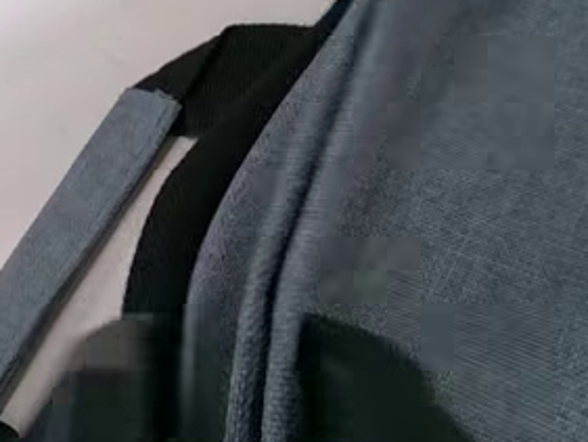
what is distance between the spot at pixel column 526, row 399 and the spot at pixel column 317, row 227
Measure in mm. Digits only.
32
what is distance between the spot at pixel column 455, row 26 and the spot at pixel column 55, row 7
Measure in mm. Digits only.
112
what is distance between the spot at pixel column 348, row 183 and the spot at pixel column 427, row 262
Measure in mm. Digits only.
15
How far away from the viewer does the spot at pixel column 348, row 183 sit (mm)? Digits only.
100
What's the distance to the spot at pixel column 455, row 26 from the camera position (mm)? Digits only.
121
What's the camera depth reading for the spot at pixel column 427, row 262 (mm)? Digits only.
105
